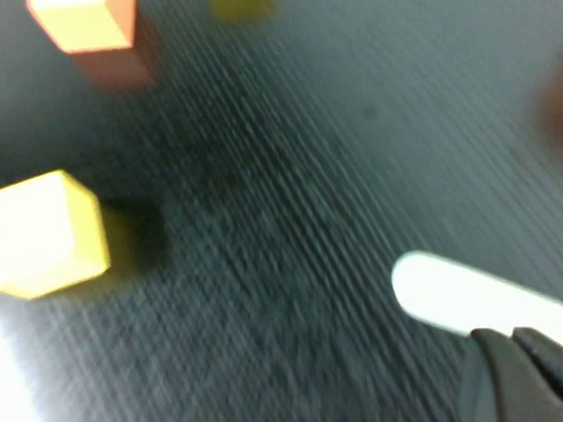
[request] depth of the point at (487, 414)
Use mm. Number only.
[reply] 84
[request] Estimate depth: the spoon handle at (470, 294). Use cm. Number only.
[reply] 22.4
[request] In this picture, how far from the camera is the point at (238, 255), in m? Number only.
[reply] 0.241
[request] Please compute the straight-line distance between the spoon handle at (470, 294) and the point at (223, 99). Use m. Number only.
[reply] 0.140
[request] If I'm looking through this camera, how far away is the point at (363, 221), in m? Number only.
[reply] 0.242
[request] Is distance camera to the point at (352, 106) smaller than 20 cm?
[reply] no
